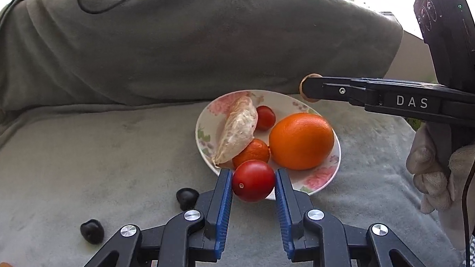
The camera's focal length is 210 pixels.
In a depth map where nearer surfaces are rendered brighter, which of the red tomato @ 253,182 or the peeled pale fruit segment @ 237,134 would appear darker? The peeled pale fruit segment.
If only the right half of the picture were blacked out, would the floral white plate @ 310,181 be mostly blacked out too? Yes.
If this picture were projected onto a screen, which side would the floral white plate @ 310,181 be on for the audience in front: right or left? Right.
